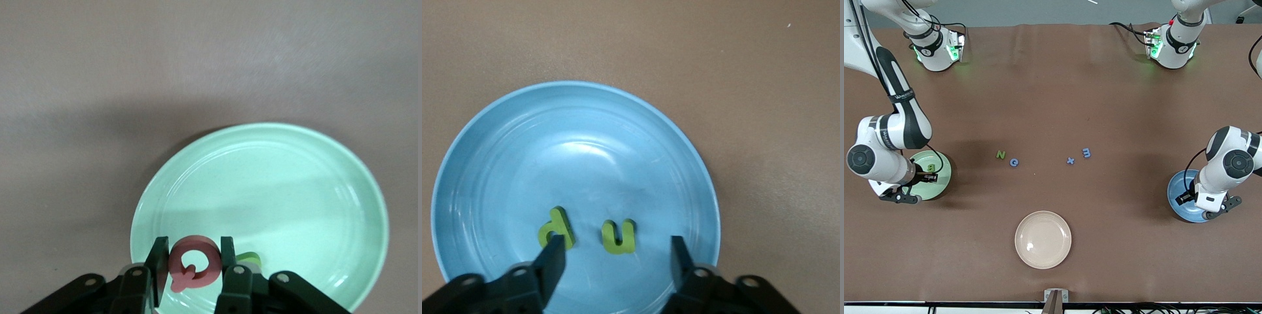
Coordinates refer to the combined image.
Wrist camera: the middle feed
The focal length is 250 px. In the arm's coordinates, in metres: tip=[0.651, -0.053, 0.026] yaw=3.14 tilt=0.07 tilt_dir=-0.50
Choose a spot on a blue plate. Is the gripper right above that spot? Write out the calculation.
Blue plate: pixel (501, 145)
Going straight down, the gripper lands at: (620, 245)
Gap right in the picture ≈ -0.085 m
Gap up in the picture ≈ 0.073 m
Picture right, in the arm's axes = (cos(yaw), sin(yaw)) = (cos(3.14), sin(3.14)) = (-1.000, 0.002)
Picture up, in the arm's axes = (-sin(yaw), cos(yaw)) = (-0.002, -1.000)
Move = gap right × picture right + gap up × picture up = -0.085 × (-1.000, 0.002) + 0.073 × (-0.002, -1.000) = (0.085, -0.073) m
Goal = tip + move = (0.651, -0.053) + (0.085, -0.073) = (0.736, -0.126) m
Length of the move = √(0.085² + (-0.073)²) = 0.112 m
Lined up (within 0.02 m)? 0.112 ≥ 0.02, so no
